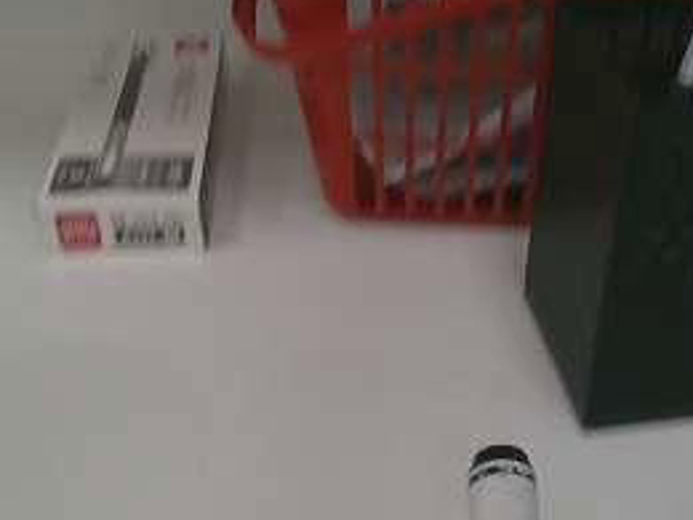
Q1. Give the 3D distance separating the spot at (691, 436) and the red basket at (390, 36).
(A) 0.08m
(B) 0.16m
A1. B

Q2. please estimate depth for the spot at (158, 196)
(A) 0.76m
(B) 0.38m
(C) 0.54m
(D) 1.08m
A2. B

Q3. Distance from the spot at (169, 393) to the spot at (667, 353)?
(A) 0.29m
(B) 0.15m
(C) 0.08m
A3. B

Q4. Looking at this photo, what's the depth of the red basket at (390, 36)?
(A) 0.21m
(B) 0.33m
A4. B

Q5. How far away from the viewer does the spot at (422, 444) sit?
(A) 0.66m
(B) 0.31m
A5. B

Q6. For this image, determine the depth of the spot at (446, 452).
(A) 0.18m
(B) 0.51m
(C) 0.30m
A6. C

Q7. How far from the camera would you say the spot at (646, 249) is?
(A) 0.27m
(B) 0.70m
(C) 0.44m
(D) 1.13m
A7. A

